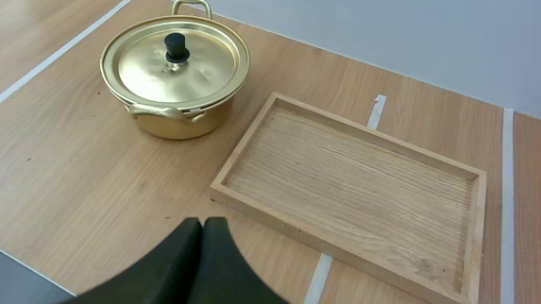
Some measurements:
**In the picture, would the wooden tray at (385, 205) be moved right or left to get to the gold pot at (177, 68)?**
left

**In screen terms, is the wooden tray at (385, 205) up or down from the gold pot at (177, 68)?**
down

